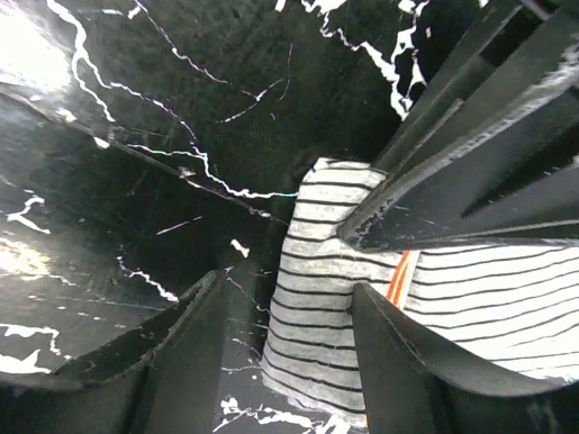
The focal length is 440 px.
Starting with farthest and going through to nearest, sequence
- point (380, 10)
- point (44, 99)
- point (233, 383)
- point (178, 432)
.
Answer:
point (233, 383), point (380, 10), point (44, 99), point (178, 432)

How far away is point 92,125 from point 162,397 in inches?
3.13

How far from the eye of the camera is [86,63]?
0.381 feet

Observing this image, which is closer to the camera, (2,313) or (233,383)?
(2,313)

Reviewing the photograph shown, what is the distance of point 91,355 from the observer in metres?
0.084

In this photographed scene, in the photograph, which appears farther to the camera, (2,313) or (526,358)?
(526,358)

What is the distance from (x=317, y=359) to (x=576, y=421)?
4.80 inches

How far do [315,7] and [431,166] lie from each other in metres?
0.060

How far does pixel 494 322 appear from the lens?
0.569ft

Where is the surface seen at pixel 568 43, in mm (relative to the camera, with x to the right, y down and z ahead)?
(53, -33, 85)

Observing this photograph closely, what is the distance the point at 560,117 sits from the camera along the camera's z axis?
9.8cm

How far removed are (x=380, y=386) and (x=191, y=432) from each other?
4.4 centimetres

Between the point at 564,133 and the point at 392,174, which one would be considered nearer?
the point at 564,133

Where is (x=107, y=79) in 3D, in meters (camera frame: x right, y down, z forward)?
(-0.049, -0.037, 0.119)

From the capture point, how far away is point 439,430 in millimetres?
59

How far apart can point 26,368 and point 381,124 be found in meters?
0.142

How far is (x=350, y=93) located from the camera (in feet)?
0.475

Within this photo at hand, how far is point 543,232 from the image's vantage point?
122 mm

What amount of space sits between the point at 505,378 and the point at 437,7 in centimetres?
12.2

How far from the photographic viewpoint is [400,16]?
0.464ft

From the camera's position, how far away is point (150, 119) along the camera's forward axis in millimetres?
126

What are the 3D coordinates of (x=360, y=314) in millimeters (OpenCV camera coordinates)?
(20, 28, 126)

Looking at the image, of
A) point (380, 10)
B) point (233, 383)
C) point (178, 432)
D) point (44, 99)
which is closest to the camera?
point (178, 432)
